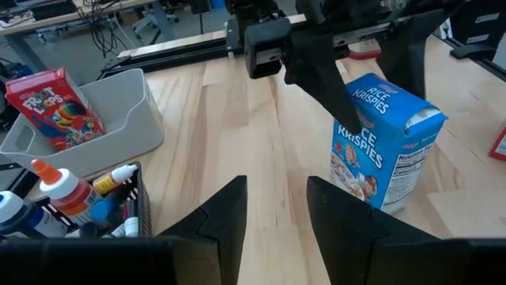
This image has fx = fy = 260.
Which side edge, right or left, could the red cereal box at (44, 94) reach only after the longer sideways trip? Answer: Right
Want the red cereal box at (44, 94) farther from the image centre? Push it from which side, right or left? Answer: Right
